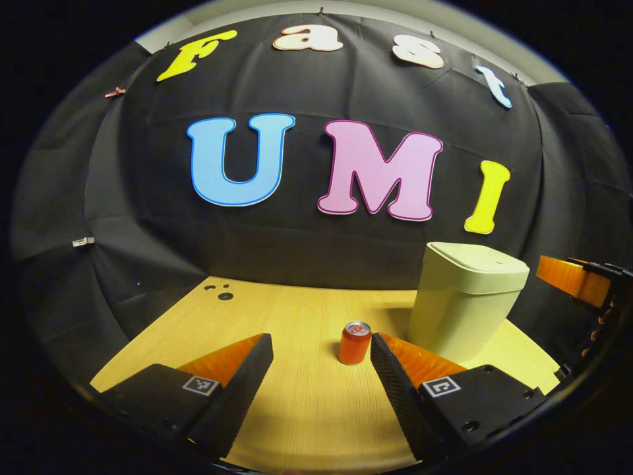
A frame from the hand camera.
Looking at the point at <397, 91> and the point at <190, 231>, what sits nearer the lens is the point at <397, 91>.
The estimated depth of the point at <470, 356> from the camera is 33.3 cm.
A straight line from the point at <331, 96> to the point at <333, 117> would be 8.4 cm long.
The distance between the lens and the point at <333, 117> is 50.8 cm.
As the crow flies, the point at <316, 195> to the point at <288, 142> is 19.4 cm.
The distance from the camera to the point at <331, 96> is 48.5 cm.
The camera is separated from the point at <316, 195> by 59.4 cm.
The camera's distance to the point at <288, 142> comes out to 54.2 cm.
